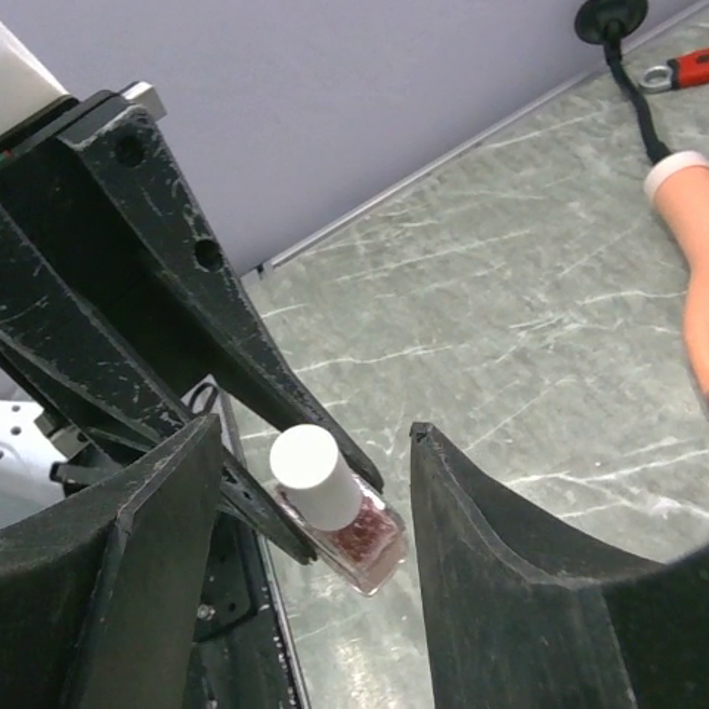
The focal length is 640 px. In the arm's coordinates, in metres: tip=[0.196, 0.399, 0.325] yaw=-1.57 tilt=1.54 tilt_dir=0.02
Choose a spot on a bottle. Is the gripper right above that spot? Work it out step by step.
Bottle: pixel (333, 502)
Where the gripper would land: (313, 431)
Gap right in the picture ≈ 0.000 m
Gap up in the picture ≈ -0.013 m
Picture right, in the arm's axes = (cos(yaw), sin(yaw)) = (cos(-1.57), sin(-1.57)) = (0.001, -1.000)
Picture up, in the arm's axes = (-sin(yaw), cos(yaw)) = (1.000, 0.001)
Move = gap right × picture right + gap up × picture up = 0.000 × (0.001, -1.000) + (-0.013) × (1.000, 0.001) = (-0.013, 0.000) m
Goal = tip + move = (0.196, 0.399) + (-0.013, 0.000) = (0.183, 0.399) m
Distance to move = √((-0.013)² + 0.000²) = 0.013 m
Lined up (within 0.02 m)? 0.013 < 0.02, so yes
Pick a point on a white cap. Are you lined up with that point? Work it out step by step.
White cap: pixel (310, 471)
Where the gripper would land: (313, 431)
Gap right in the picture ≈ 0.000 m
Gap up in the picture ≈ -0.011 m
Picture right, in the arm's axes = (cos(yaw), sin(yaw)) = (cos(-1.57), sin(-1.57)) = (0.001, -1.000)
Picture up, in the arm's axes = (-sin(yaw), cos(yaw)) = (1.000, 0.001)
Move = gap right × picture right + gap up × picture up = 0.000 × (0.001, -1.000) + (-0.011) × (1.000, 0.001) = (-0.011, 0.000) m
Goal = tip + move = (0.196, 0.399) + (-0.011, 0.000) = (0.185, 0.399) m
Distance to move = √((-0.011)² + 0.000²) = 0.011 m
Lined up (within 0.02 m)? 0.011 < 0.02, so yes
